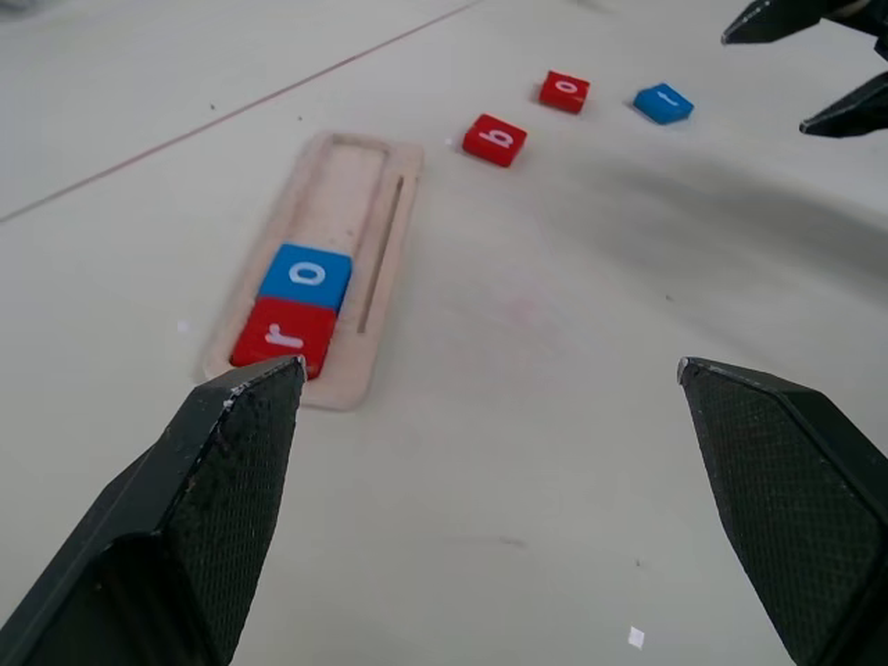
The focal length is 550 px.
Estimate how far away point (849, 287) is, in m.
0.278
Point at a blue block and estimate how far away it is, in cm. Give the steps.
Position in the image: (665, 101)
Edges: (642, 90), (682, 120)
Span in pixels = √((682 - 642)² + (120 - 90)²) = 50 px
Real span ≈ 3.3 cm
Depth = focal length × real span / span in pixels = 550 × 3.3 / 50 = 36.3 cm
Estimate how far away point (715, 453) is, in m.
0.091
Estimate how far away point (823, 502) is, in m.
0.065
